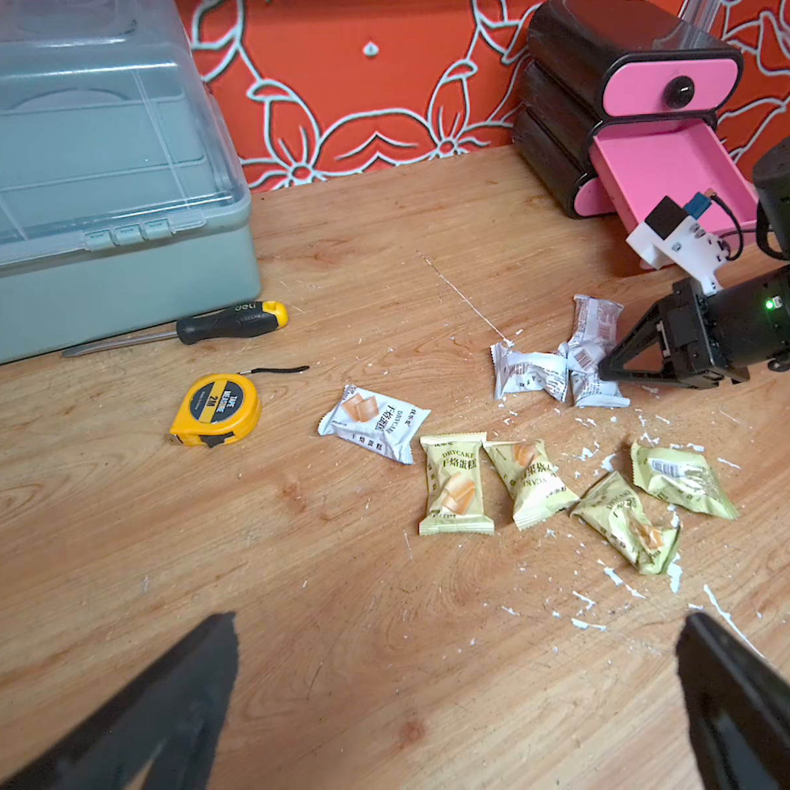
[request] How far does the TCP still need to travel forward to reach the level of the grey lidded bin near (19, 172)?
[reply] 270 millimeters
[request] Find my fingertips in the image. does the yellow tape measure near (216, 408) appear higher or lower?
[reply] higher
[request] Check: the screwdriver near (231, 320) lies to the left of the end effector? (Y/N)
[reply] Y
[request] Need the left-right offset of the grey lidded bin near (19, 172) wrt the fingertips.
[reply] left: 297 millimeters
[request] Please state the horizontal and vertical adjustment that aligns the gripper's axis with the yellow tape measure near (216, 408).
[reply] left: 189 millimeters, down: 91 millimeters
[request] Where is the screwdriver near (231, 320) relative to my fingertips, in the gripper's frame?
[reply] left: 207 millimeters, down: 52 millimeters, forward: 335 millimeters
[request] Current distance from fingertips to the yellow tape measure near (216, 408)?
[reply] 325 millimeters
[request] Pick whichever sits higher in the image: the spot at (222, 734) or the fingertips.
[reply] the fingertips
